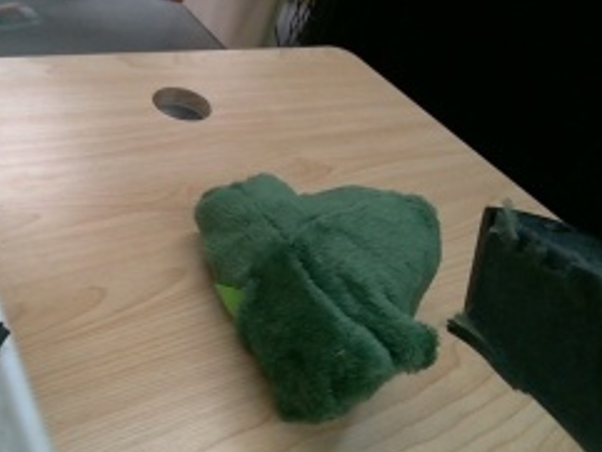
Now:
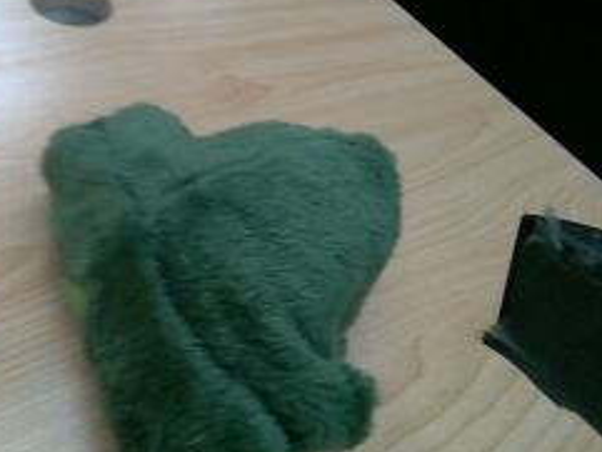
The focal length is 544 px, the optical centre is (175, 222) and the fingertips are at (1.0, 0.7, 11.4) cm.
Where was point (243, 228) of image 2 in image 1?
[351, 243]
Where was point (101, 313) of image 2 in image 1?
[259, 298]
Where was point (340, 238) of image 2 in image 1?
[408, 253]
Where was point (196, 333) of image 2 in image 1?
[332, 298]
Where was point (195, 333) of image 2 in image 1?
[332, 298]
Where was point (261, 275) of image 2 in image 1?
[365, 269]
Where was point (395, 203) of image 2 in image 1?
[438, 237]
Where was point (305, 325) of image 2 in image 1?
[393, 299]
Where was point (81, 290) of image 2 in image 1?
[237, 289]
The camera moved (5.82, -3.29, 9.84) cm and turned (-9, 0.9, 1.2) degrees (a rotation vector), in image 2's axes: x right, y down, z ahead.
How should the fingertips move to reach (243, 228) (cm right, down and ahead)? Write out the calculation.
Same point in image 1: (351, 243)
Lens distortion: small
Without the rotation = (351, 243) rotated by (9, -0.9, -1.2) degrees = (342, 154)
Parallax in x = 342 - 243 = 99 px
Pixels from centre = 342 - 175 = 167 px
Depth = (focal length * move right - pixels from centre * move ahead) / parallax = (544 * 5.82 - 167 * 9.84) / 99 = (3166.08 - 1643.28) / 99 = 1522.8 / 99 = 15.4 cm
Right of the camera = (x - centre x) * depth / focal length = (243 - 175) * 15.4 / 544 = 1.9 cm
Down from the camera = (y - centre y) * depth / focal length = (228 - 222) * 15.4 / 544 = 0.2 cm
Offset = (right, down, depth) - fingertips = (1.9, 0.2, 15.4) - (1.0, 0.7, 11.4) = (0.9, -0.5, 4.0) cm
Between the fingers? no
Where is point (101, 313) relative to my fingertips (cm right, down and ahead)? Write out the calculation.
Same point in image 1: (259, 298)
Lens distortion: small
Without the rotation = (259, 298) rotated by (9, -0.9, -1.2) degrees = (250, 210)
Parallax in x = 250 - 101 = 149 px
Pixels from centre = 250 - 175 = 75 px
Depth = (focal length * move right - pixels from centre * move ahead) / parallax = (544 * 5.82 - 75 * 9.84) / 149 = (3166.08 - 738) / 149 = 2428.08 / 149 = 16.3 cm
Right of the camera = (x - centre x) * depth / focal length = (101 - 175) * 16.3 / 544 = -2.2 cm
Down from the camera = (y - centre y) * depth / focal length = (313 - 222) * 16.3 / 544 = 2.7 cm
Offset = (right, down, depth) - fingertips = (-2.2, 2.7, 16.3) - (1.0, 0.7, 11.4) = (-3.2, 2.0, 4.9) cm
Between the fingers? no
